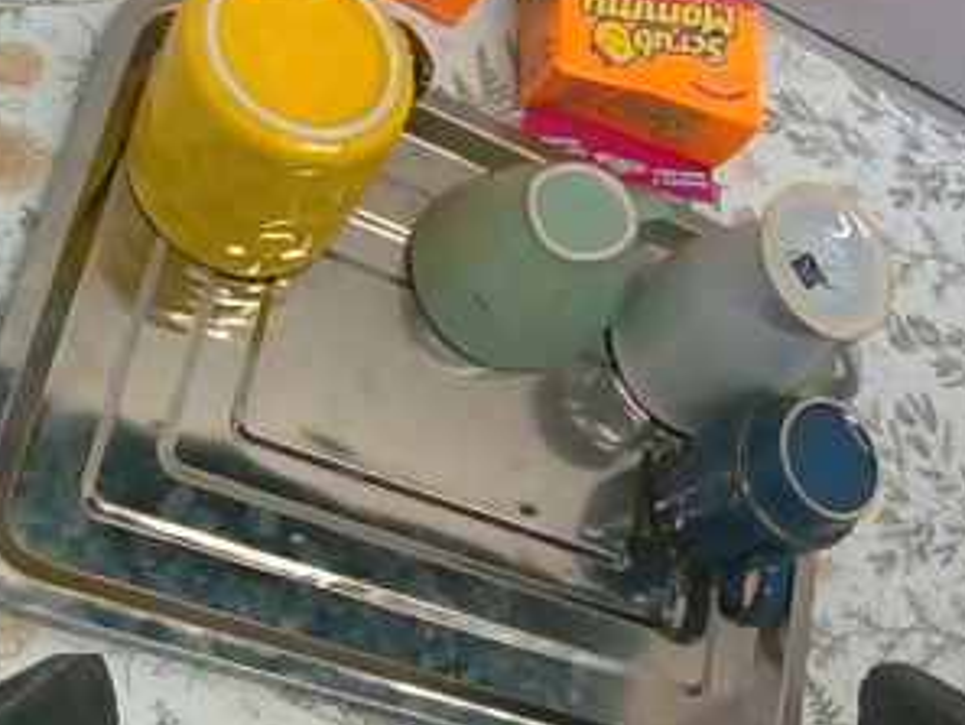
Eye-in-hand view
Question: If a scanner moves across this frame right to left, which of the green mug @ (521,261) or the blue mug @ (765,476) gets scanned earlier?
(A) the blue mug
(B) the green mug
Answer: (A) the blue mug

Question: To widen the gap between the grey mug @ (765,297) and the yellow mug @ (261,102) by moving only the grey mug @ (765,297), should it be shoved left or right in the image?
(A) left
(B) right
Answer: (B) right

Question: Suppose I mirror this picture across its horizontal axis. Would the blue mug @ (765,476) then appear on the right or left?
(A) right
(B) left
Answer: (A) right

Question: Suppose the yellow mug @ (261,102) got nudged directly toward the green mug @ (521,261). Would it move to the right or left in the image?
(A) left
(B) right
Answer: (B) right

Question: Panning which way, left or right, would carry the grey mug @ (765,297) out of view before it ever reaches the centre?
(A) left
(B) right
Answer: (A) left

